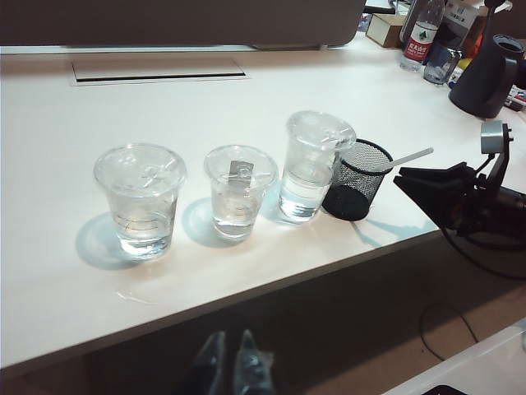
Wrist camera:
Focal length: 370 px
### How far should the jaws open to grab the small cup?
A: 3.9 centimeters B: 7.8 centimeters
B

### Compute the real length of the small cup.
A: 19.9 centimeters B: 12.0 centimeters
B

### Of the two, the small cup and the dark jug, which one is farther back?
A: the small cup B: the dark jug
B

